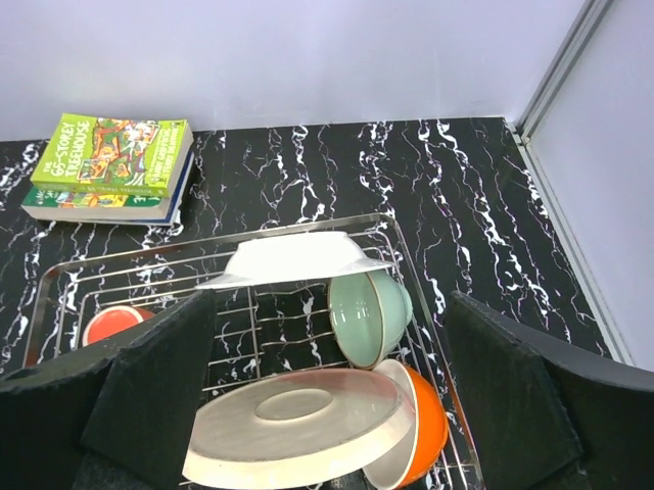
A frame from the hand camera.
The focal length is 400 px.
Question: Check which is nearer my gripper tips — the white plate located at [296, 257] or the pale green bowl located at [368, 316].
A) the pale green bowl B) the white plate
Answer: B) the white plate

Question: How far do I shift left or right to line up with the orange-sided bowl located at [424, 429]?
A) right by 8 cm B) left by 8 cm
Answer: A) right by 8 cm

Question: What's the forward offset of the orange-sided bowl located at [424, 429] from the fingertips along the tool axis?
A) 1 cm B) 2 cm
Answer: B) 2 cm

Question: What's the spacing between the jaw tips and the pink-and-cream plate located at [296, 424]?
A) 21 cm B) 10 cm C) 7 cm D) 15 cm
Answer: A) 21 cm

